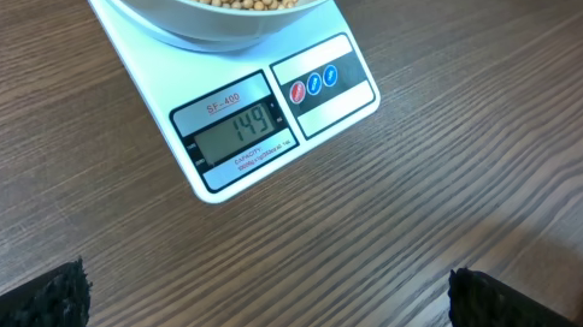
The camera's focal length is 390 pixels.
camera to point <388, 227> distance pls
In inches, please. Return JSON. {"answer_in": 11.5}
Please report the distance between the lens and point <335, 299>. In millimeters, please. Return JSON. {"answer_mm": 268}
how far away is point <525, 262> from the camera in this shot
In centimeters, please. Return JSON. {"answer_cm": 33.5}
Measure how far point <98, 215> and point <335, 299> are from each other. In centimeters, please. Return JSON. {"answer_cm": 16.0}
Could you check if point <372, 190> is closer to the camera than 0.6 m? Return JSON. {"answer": true}
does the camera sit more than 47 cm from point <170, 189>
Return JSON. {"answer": false}
